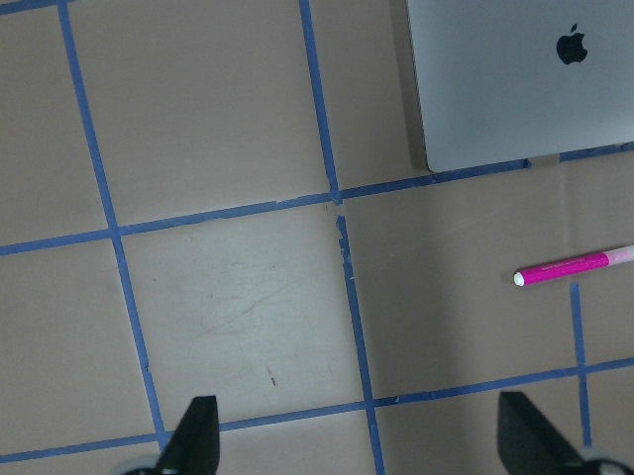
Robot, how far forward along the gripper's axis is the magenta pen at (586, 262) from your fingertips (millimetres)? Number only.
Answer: 328
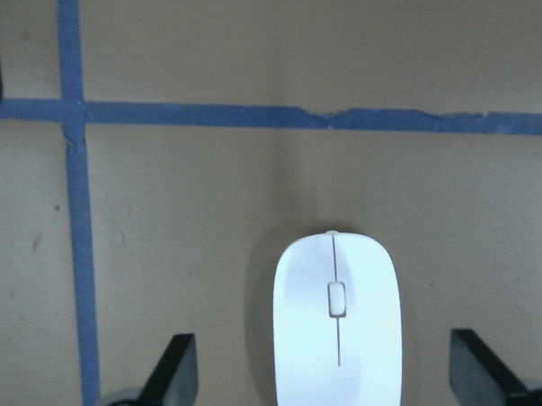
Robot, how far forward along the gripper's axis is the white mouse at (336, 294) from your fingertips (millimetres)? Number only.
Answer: 26
